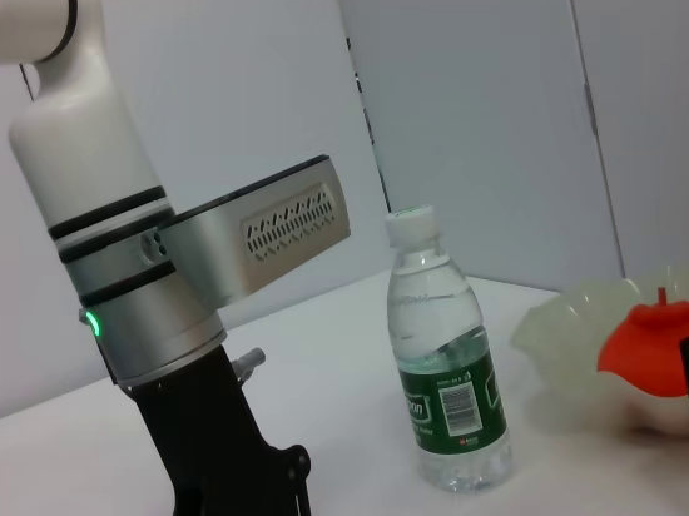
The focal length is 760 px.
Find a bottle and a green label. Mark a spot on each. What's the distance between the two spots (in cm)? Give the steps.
Bottle: at (437, 337), depth ≈ 45.9 cm
Green label: at (455, 406), depth ≈ 46.1 cm
Offset across the image ≈ 4.3 cm
Depth offset = 46.1 - 45.9 = 0.2 cm
Distance = √(offset across the image² + depth offset²) = √(4.3² + 0.2²) = 4.3 cm
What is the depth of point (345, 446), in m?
0.578
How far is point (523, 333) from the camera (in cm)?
56.4
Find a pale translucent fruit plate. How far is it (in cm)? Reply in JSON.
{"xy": [563, 333], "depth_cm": 59.1}
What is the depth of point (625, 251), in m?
0.703
